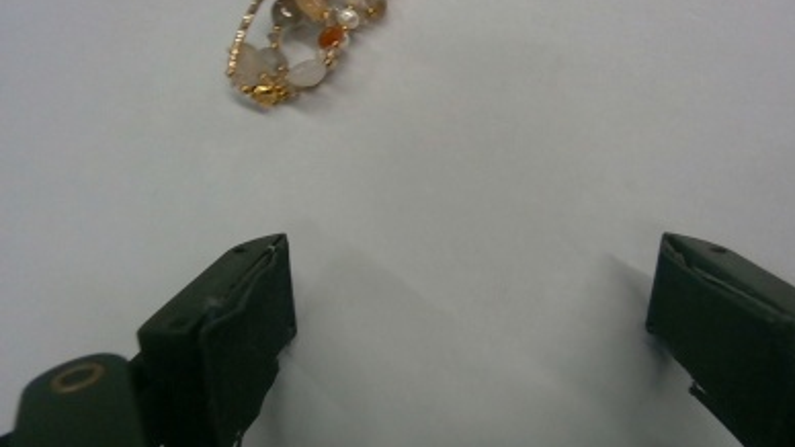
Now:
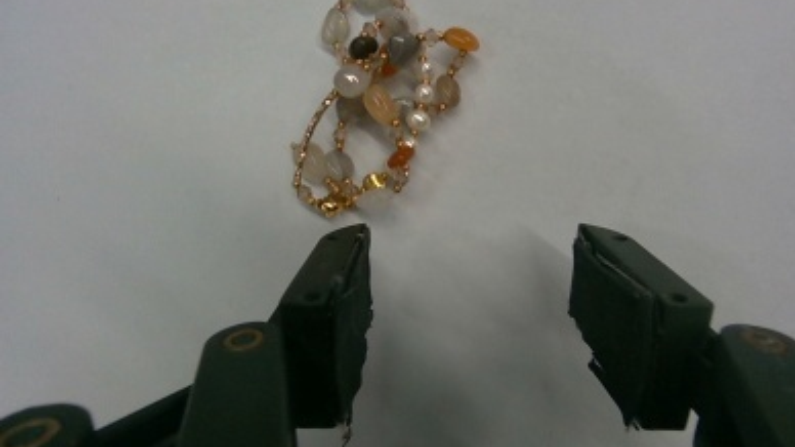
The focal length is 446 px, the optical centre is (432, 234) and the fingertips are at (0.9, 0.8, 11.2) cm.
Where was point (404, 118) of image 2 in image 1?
[335, 15]
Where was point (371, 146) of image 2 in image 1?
[306, 53]
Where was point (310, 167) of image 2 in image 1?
[244, 62]
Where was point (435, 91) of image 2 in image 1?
out of view
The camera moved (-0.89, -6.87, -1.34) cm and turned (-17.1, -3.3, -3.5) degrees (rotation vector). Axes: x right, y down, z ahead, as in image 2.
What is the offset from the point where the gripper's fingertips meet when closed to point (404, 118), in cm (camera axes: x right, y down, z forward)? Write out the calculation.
Same point in image 1: (335, 15)
Lens distortion: small
Corrected for the turn = (335, 15) rotated by (17.1, 3.3, 3.5) degrees = (364, -188)
Parallax in y = -188 − 118 = -306 px
Pixels from centre = -188 − 234 = -422 px
Depth = (focal length × move down − pixels from centre × move ahead) ÷ parallax = (446 × (-6.87) − (-422) × (-1.34)) ÷ (-306) = (-3064.02 − 565.48) ÷ (-306) = -3629.5 ÷ (-306) = 11.9 cm
Right of the camera = (x − centre x) × depth ÷ focal length = (404 − 432) × 11.9 ÷ 446 = -0.7 cm
Down from the camera = (y − centre y) × depth ÷ focal length = (118 − 234) × 11.9 ÷ 446 = -3.1 cm
From the fingertips = (right, down, depth) − fingertips = (-0.7, -3.1, 11.9) − (0.9, 0.8, 11.2) = (-1.6, -3.9, 0.7) cm
Would closing now pinch that exact spot? no
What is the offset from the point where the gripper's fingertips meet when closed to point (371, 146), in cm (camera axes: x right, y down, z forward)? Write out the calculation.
Same point in image 1: (306, 53)
Lens distortion: small
Corrected for the turn = (306, 53) rotated by (17.1, 3.3, 3.5) degrees = (329, -133)
Parallax in y = -133 − 146 = -279 px
Pixels from centre = -133 − 234 = -367 px
Depth = (focal length × move down − pixels from centre × move ahead) ÷ parallax = (446 × (-6.87) − (-367) × (-1.34)) ÷ (-279) = (-3064.02 − 491.78) ÷ (-279) = -3555.8 ÷ (-279) = 12.7 cm
Right of the camera = (x − centre x) × depth ÷ focal length = (371 − 432) × 12.7 ÷ 446 = -1.7 cm
Down from the camera = (y − centre y) × depth ÷ focal length = (146 − 234) × 12.7 ÷ 446 = -2.5 cm
From the fingertips = (right, down, depth) − fingertips = (-1.7, -2.5, 12.7) − (0.9, 0.8, 11.2) = (-2.6, -3.3, 1.5) cm
Would closing now pinch that exact spot? no
